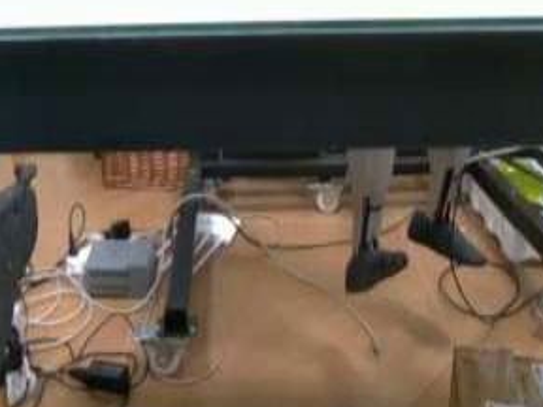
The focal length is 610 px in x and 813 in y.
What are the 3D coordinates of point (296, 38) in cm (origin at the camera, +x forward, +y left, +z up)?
(25.0, -1.0, 5.1)

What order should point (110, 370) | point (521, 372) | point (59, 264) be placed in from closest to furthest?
point (521, 372) → point (110, 370) → point (59, 264)

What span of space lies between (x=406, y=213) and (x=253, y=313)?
0.69 meters

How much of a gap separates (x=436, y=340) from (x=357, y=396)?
0.28m

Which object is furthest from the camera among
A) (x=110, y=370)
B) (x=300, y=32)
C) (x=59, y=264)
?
(x=59, y=264)

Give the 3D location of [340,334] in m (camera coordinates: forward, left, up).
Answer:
(1.537, -0.171, -0.244)

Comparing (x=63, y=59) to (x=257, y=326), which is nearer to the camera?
(x=63, y=59)

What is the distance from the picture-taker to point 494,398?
1.02 metres

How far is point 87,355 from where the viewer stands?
4.744 ft

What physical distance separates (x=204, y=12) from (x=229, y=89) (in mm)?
28

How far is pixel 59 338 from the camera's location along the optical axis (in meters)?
1.50

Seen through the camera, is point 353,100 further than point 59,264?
No

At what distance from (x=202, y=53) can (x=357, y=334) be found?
1341mm

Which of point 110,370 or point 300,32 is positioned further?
point 110,370

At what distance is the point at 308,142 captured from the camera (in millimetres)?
274

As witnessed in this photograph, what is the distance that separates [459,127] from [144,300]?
1430mm

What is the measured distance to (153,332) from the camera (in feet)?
4.50

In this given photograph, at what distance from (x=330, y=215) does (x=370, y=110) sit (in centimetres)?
178.4

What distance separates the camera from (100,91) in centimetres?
26.0

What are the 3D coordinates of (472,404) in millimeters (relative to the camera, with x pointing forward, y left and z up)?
(1011, -325, -244)

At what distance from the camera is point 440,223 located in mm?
1448

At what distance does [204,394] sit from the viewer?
135.0 centimetres

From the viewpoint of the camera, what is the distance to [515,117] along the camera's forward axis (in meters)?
0.27
